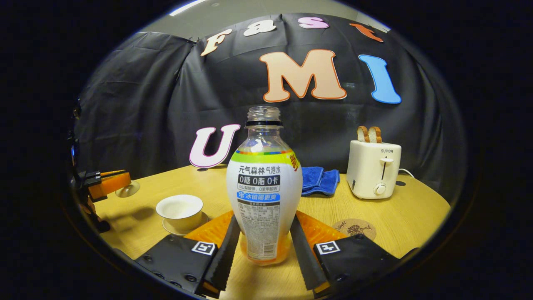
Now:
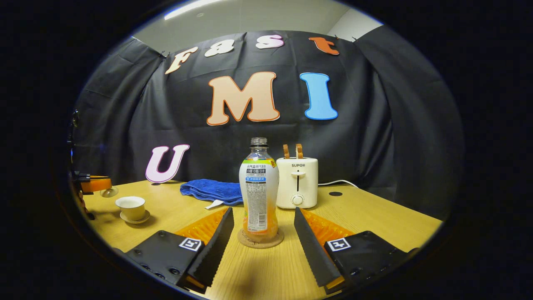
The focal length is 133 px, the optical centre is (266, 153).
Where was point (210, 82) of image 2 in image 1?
[262, 58]
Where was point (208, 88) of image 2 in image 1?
[260, 64]
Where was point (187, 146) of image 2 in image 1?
[238, 126]
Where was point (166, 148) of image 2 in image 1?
[213, 129]
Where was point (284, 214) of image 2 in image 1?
[363, 205]
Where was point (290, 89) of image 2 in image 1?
[353, 69]
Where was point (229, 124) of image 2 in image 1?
[290, 101]
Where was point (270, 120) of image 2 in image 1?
[337, 99]
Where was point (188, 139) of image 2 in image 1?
[239, 118]
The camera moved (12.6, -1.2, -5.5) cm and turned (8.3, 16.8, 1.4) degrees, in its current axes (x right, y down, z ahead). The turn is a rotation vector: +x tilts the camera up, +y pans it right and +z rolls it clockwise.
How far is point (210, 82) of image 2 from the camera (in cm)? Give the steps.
Match in image 1: (262, 58)
Lens distortion: too large to triangulate
Estimated depth ≈ 66.2 cm
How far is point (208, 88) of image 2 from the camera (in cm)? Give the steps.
Match in image 1: (260, 64)
Lens distortion: too large to triangulate
Estimated depth ≈ 66.5 cm
